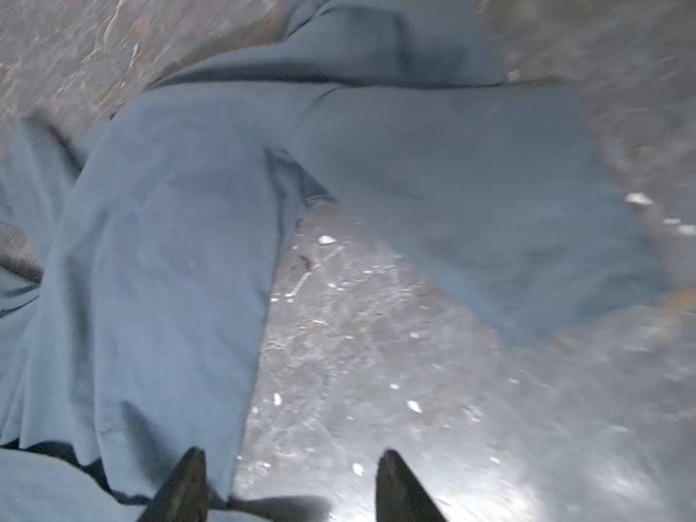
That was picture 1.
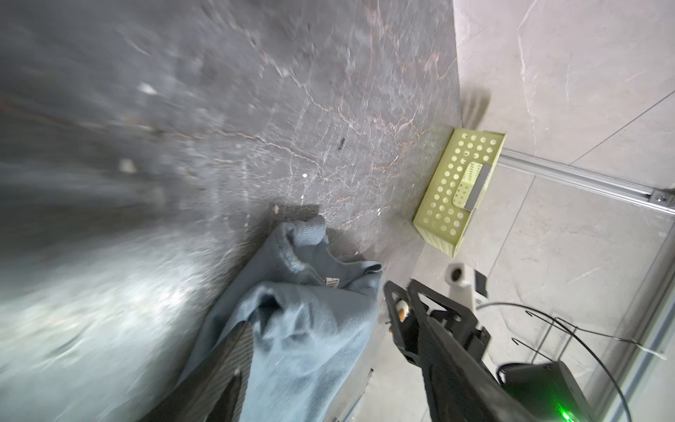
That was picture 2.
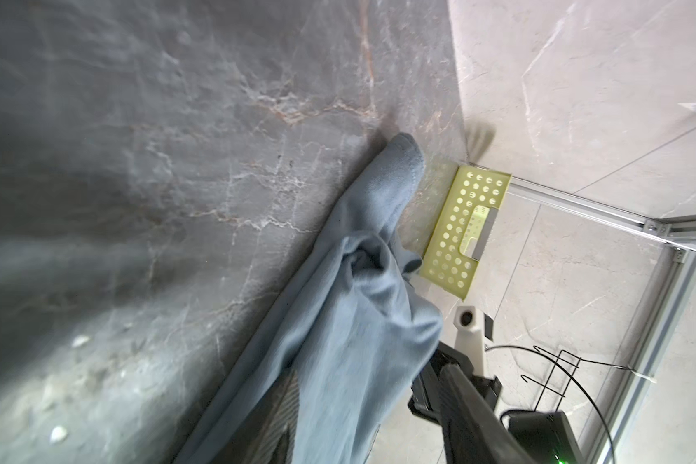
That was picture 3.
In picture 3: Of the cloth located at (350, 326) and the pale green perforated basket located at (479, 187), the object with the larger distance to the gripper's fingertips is the pale green perforated basket.
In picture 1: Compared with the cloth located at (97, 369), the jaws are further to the right in the image.
